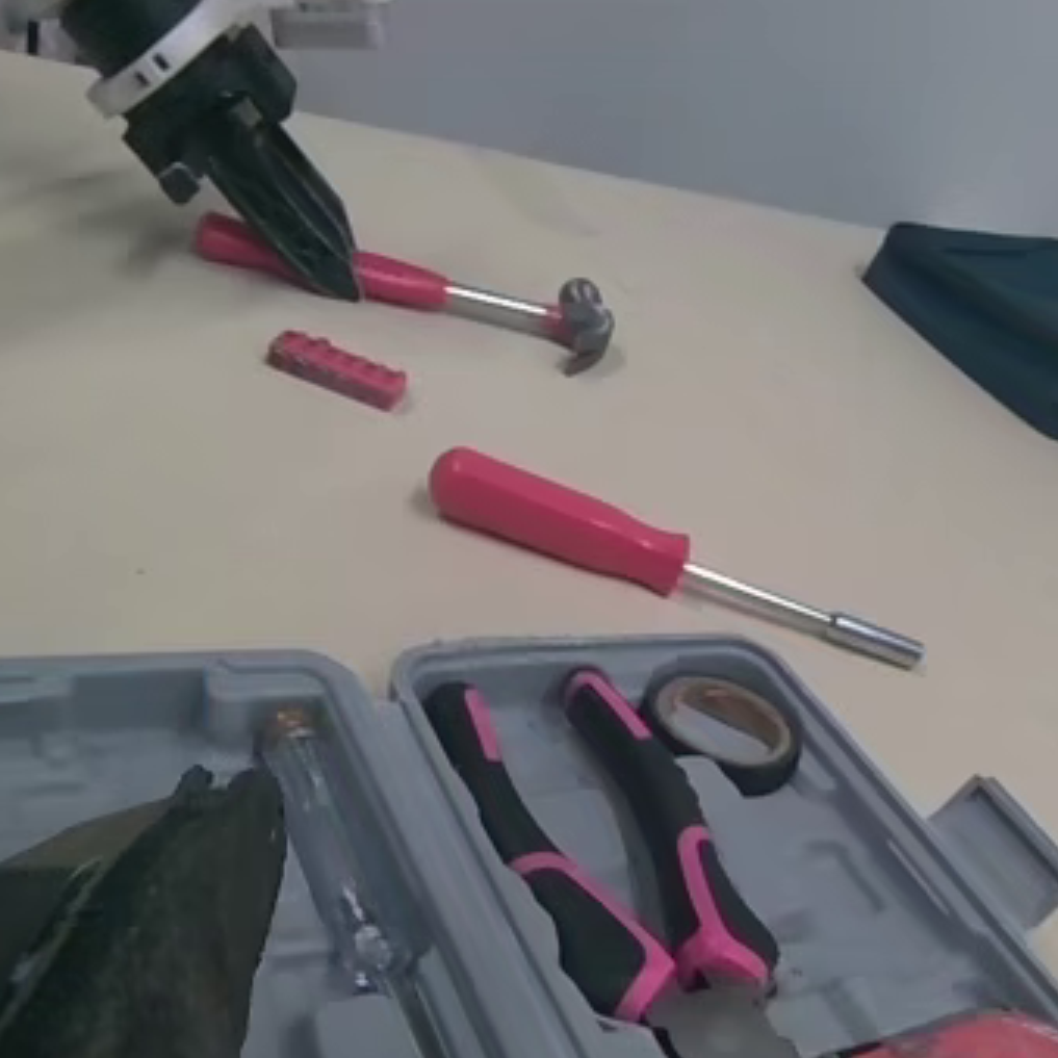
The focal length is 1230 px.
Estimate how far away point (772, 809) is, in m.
0.312
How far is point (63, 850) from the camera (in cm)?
7.4
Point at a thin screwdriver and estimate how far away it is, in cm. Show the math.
Location: (491, 497)
Edge pixels: (433, 473), (915, 663)
Size in the image = √((915 - 433)² + (663 - 473)²) = 518 px
Physical size ≈ 17.1 cm
Depth = focal length × physical size / size in the image = 1230 × 17.1 / 518 = 40.6 cm
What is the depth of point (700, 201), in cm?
82.4
